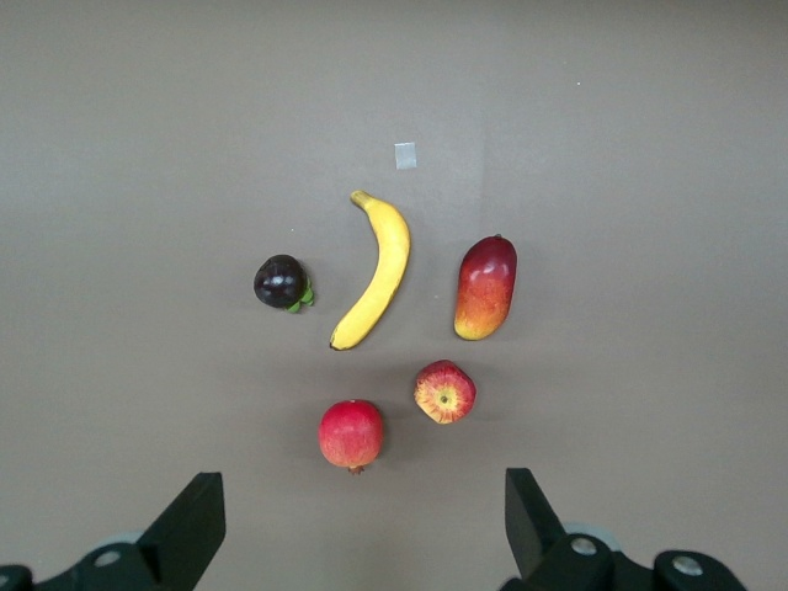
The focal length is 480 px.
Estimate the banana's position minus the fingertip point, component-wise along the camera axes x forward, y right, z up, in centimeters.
(38.4, -0.9, 9.4)

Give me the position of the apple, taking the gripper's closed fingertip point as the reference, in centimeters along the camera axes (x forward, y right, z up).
(36.8, 6.2, -3.9)

